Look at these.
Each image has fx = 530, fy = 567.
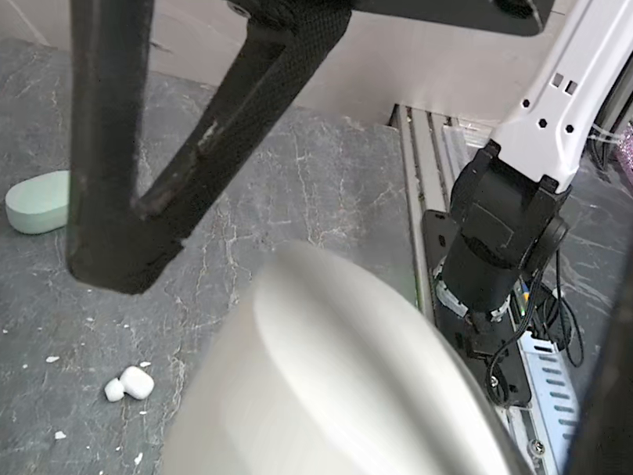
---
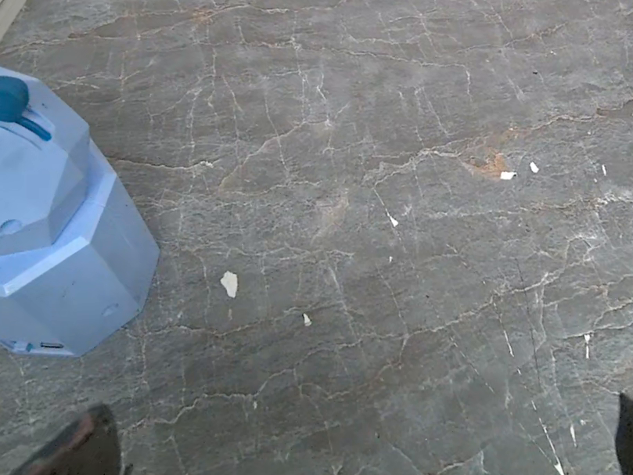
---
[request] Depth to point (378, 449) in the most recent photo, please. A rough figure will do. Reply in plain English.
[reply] From where the picture was taken, point (378, 449) in the most recent photo is about 190 millimeters away.
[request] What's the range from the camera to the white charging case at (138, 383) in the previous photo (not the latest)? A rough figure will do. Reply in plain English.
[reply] Seen from the camera, the white charging case at (138, 383) in the previous photo (not the latest) lies at a depth of 371 millimeters.
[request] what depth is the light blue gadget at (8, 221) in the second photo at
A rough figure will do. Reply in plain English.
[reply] Looking through the camera, the light blue gadget at (8, 221) in the second photo is about 152 millimeters away.
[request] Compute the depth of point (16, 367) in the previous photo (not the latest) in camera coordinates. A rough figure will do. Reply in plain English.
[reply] The z-distance from the camera to point (16, 367) in the previous photo (not the latest) is 376 millimeters.
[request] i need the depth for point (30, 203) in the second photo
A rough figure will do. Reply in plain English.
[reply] Point (30, 203) in the second photo is at a depth of 152 millimeters.
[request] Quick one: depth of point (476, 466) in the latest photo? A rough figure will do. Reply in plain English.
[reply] The distance between the camera and point (476, 466) in the latest photo comes out to 185 millimeters.
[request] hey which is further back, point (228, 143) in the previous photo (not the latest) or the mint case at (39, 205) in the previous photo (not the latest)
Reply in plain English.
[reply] Of point (228, 143) in the previous photo (not the latest) and the mint case at (39, 205) in the previous photo (not the latest), the more distant from the viewpoint is the mint case at (39, 205) in the previous photo (not the latest).
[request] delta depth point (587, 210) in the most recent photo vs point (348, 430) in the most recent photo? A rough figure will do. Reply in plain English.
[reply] From the viewpoint, point (587, 210) in the most recent photo is farther than point (348, 430) in the most recent photo by approximately 32 millimeters.
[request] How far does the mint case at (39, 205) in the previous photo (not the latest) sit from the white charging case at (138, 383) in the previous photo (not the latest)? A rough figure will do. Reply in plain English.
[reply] The mint case at (39, 205) in the previous photo (not the latest) lies at a distance from the white charging case at (138, 383) in the previous photo (not the latest) of about 164 millimeters.
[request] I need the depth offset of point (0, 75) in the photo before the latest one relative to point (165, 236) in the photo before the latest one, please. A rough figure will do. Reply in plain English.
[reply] Behind point (165, 236) in the photo before the latest one, at a greater camera distance, sits point (0, 75) in the photo before the latest one, by 471 millimeters.
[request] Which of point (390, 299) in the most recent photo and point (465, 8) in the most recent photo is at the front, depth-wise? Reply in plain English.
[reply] Between point (390, 299) in the most recent photo and point (465, 8) in the most recent photo, the one more in the foreground is point (390, 299) in the most recent photo.
